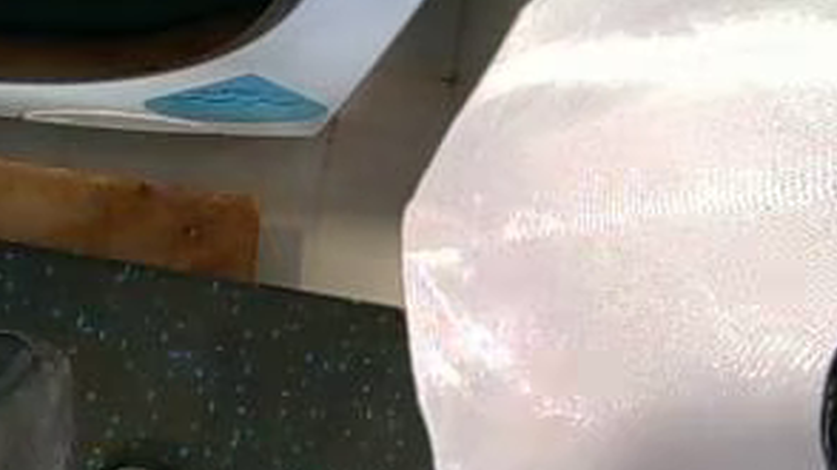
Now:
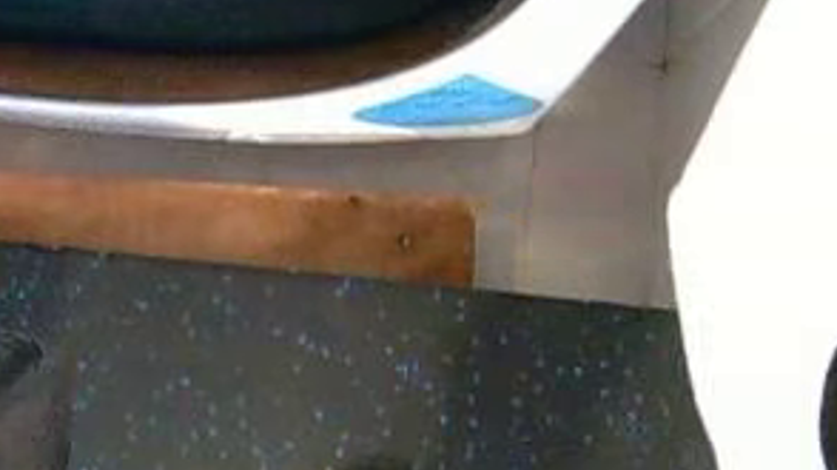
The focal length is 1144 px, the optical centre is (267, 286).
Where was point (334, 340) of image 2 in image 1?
[112, 324]
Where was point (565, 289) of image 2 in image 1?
[345, 287]
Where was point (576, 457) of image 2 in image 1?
[336, 449]
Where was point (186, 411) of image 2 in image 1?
out of view
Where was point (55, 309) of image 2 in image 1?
out of view
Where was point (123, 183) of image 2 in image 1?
out of view
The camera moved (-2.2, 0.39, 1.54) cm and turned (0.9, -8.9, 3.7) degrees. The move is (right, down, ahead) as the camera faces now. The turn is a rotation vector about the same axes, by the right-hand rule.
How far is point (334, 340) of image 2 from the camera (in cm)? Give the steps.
Match in image 1: (112, 324)
Lens distortion: small
Corrected for the turn = (112, 324) rotated by (-0.9, 8.9, -3.7) degrees = (294, 346)
Disparity in x = 294 - 334 = -40 px
Pixels from centre = 294 - 267 = 27 px
Depth = (focal length × move right - pixels from centre × move ahead) / disparity = (1144 × (-2.2) - 27 × 1.54) / (-40) = (-2516.8 - 41.58) / (-40) = -2558.38 / (-40) = 64.0 cm
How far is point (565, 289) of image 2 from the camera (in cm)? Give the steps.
Match in image 1: (345, 287)
Lens distortion: small
Corrected for the turn = (345, 287) rotated by (-0.9, 8.9, -3.7) degrees = (527, 294)
Disparity in x = 527 - 565 = -38 px
Pixels from centre = 527 - 267 = 260 px
Depth = (focal length × move right - pixels from centre × move ahead) / disparity = (1144 × (-2.2) - 260 × 1.54) / (-38) = (-2516.8 - 400.4) / (-38) = -2917.2 / (-38) = 76.8 cm
